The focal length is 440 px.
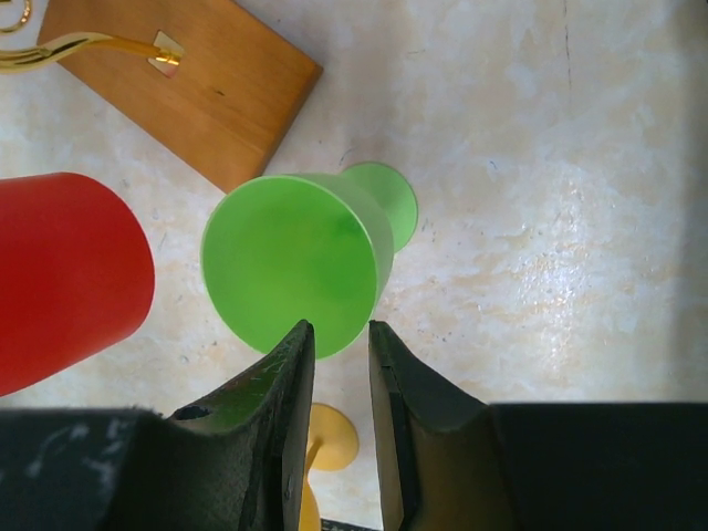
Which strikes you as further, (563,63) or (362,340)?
(362,340)

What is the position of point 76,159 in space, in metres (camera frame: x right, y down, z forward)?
(-0.256, -0.101, 0.397)

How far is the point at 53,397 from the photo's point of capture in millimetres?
499

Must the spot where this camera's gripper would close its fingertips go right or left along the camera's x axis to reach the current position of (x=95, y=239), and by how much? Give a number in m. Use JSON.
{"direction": "left", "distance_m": 0.094}

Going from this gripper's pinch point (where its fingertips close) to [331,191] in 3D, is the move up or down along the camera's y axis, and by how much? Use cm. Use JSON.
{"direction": "up", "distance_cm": 5.1}

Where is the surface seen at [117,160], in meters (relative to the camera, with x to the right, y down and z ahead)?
(-0.212, -0.097, 0.386)

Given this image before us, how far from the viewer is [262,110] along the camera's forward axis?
318 millimetres

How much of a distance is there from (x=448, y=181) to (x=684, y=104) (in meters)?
0.15

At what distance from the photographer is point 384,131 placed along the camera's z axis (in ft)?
1.05

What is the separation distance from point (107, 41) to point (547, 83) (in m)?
0.28

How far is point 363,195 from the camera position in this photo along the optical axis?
209mm

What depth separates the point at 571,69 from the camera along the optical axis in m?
0.28

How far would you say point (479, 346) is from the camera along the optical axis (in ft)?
1.15

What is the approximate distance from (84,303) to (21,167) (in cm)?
35.6

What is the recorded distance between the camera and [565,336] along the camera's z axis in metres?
0.33

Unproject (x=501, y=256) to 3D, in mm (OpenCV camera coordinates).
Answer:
(111, -10, 325)

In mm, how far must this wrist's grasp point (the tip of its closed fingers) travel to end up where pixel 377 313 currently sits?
219

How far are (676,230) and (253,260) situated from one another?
280 mm

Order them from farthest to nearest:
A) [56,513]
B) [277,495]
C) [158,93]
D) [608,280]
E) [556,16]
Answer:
[158,93] > [608,280] > [556,16] > [277,495] > [56,513]

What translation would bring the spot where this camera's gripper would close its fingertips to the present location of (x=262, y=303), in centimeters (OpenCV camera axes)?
(-4.1, -0.3, 6.5)

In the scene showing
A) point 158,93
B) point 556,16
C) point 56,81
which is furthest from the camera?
point 56,81

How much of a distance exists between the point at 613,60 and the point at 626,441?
316mm

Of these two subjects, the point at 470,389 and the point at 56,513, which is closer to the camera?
the point at 56,513

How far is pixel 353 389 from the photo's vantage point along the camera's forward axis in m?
0.39

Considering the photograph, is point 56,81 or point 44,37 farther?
point 56,81

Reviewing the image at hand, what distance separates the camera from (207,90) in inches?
12.78

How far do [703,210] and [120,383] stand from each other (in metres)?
0.54
